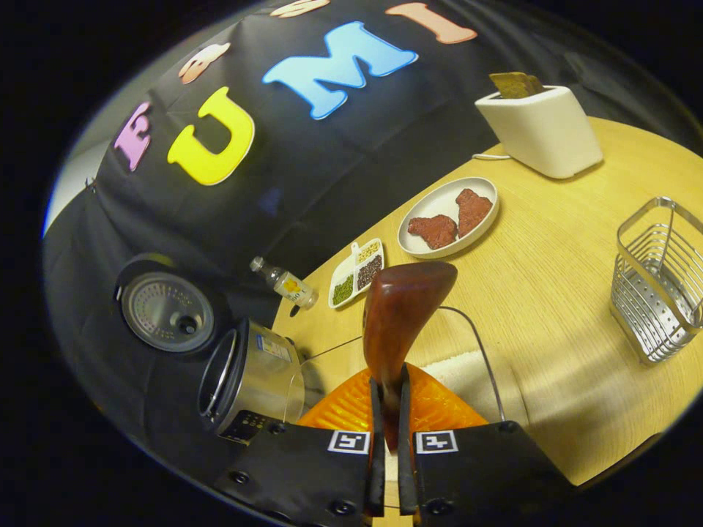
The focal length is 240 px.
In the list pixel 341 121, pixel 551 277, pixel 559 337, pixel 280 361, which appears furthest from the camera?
pixel 341 121

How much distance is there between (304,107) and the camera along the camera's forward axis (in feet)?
1.620

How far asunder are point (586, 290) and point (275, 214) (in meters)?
0.746

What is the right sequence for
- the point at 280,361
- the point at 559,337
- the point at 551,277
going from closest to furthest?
the point at 559,337 → the point at 551,277 → the point at 280,361

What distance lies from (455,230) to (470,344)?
225 millimetres

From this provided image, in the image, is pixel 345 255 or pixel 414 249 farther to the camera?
pixel 345 255

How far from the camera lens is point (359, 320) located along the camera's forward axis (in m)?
0.408

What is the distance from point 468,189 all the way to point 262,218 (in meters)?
0.585

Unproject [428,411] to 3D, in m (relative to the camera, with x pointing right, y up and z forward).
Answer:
(0.031, -0.074, 0.080)

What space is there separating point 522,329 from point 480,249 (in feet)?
0.527

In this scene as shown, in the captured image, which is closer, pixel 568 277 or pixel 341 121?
pixel 568 277

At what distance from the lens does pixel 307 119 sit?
20.30 inches

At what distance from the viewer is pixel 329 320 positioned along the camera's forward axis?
48.8 centimetres

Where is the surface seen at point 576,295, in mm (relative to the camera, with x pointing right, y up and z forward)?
(224, -36, 152)

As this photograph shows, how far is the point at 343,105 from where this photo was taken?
19.07 inches

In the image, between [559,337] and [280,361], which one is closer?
[559,337]

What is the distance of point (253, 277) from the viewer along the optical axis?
80.9 centimetres

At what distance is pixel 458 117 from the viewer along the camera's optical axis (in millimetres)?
464

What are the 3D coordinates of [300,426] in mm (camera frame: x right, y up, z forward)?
(-23, -67, 66)

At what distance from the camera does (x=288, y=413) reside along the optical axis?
9.56 inches

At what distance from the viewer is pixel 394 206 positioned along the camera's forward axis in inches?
25.79

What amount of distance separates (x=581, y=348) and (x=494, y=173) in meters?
0.448

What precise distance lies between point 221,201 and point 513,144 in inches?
30.80
